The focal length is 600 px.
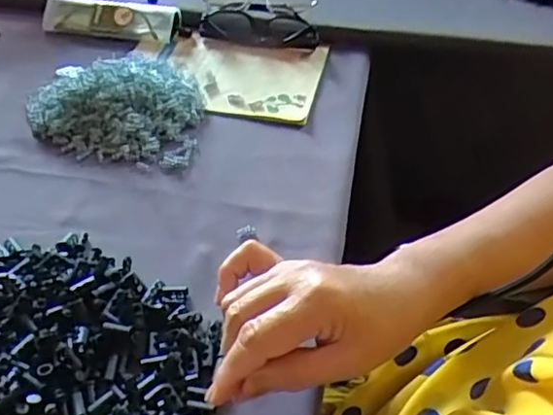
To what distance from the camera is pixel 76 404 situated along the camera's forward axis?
37.9cm

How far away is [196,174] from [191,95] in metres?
0.114

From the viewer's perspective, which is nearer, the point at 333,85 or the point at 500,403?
the point at 500,403

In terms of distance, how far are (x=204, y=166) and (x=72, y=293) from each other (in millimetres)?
176

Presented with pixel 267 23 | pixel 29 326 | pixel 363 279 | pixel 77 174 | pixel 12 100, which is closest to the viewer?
pixel 363 279

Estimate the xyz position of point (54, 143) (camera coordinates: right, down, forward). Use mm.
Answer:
(-205, -59, 563)

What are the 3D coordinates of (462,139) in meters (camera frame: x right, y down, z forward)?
(0.235, -0.086, 0.759)

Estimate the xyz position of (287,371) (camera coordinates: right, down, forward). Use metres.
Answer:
(0.006, 0.092, 0.336)

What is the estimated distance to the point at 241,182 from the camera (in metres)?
0.528

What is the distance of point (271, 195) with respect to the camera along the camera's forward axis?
517 millimetres

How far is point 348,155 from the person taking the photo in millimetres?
555

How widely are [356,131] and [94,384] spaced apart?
33.0 cm

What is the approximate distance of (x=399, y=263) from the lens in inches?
15.14

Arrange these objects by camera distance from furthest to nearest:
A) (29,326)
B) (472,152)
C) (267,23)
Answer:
(472,152), (267,23), (29,326)

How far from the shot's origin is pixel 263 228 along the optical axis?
0.490 m

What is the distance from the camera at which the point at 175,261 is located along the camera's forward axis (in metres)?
0.472

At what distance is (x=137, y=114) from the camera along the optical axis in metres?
0.571

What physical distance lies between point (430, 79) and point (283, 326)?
0.470 metres

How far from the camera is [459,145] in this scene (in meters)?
0.762

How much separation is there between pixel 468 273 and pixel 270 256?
12.7 centimetres

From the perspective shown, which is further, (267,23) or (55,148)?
(267,23)

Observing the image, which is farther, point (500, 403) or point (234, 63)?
point (234, 63)
